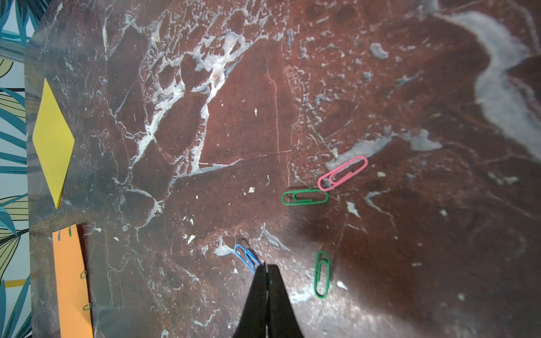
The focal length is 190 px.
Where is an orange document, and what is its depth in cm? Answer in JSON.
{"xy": [72, 286], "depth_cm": 31.4}
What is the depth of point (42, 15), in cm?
40.8
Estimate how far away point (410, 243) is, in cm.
9.0
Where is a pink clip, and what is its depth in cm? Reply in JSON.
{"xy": [331, 174], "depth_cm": 10.7}
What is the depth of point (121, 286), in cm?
23.3
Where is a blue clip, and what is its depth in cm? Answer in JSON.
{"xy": [250, 257], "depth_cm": 13.6}
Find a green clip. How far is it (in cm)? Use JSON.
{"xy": [325, 259], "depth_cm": 10.9}
